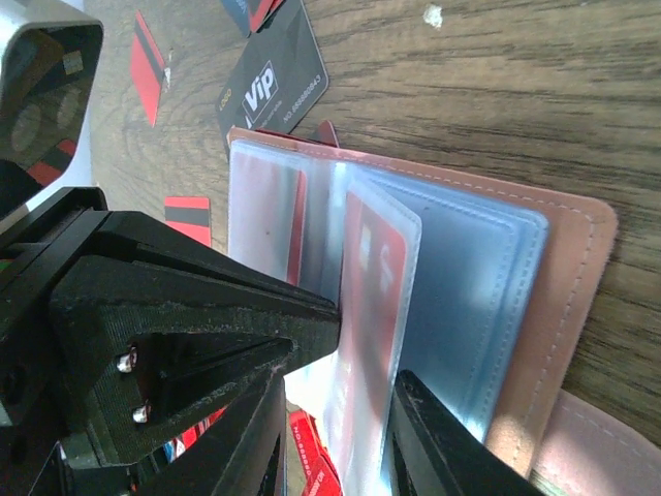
Query: Looking at this photo, what's the depth of the dark grey VIP card at column 275, row 83?
Result: Maybe 16.8 cm.
Query: To line the hand up with the tan-pink cover at column 570, row 271, how far left or right, and how far up or down?
Result: The offset is 4.8 cm right and 3.3 cm up.
Query: Gripper needs to go left or right to reach the dark grey VIP card at column 275, row 83?
Result: left
Query: The dark grey VIP card at column 275, row 83 relative to the end effector axis, up/down, as seen from the wrist camera?
Result: Looks like 6.3 cm up.
